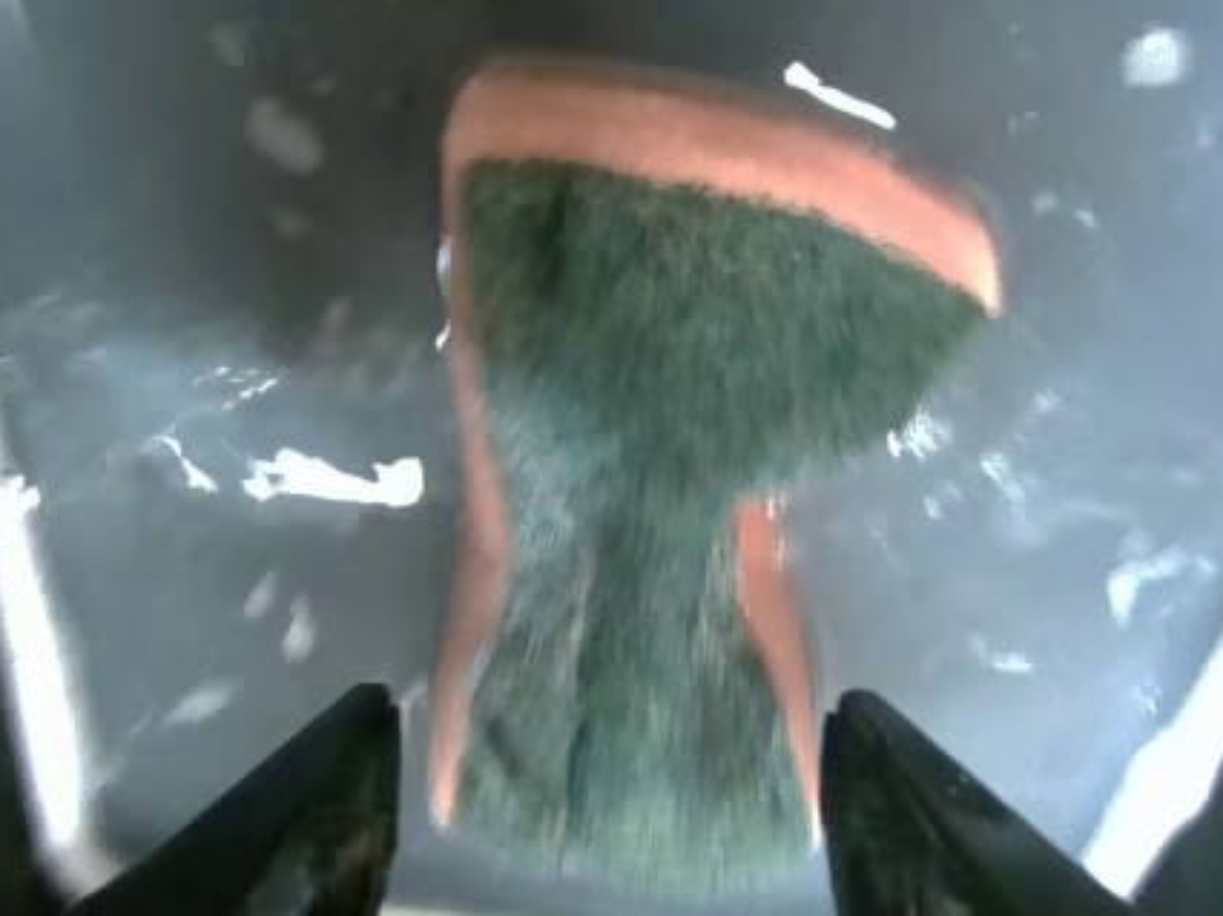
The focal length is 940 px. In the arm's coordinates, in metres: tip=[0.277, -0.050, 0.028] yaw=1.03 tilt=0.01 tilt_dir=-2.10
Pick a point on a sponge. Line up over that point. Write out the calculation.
Sponge: pixel (722, 285)
Going straight down, the gripper lands at: (609, 635)
Gap right in the image ~ 0.011 m
Gap up in the image ~ 0.042 m
Image right, in the arm's axes = (cos(yaw), sin(yaw)) = (cos(1.03), sin(1.03)) = (0.515, 0.857)
Image up, in the arm's axes = (-sin(yaw), cos(yaw)) = (-0.857, 0.515)
Move = gap right * image right + gap up * image up = 0.011 * (0.515, 0.857) + 0.042 * (-0.857, 0.515) = (-0.030, 0.031) m
New position = tip + move = (0.277, -0.050) + (-0.030, 0.031) = (0.247, -0.019) m
Distance to move = sqrt((-0.030)**2 + 0.031**2) = 0.043 m
Lined up before the move (within 0.02 m)? 0.043 >= 0.02, so no
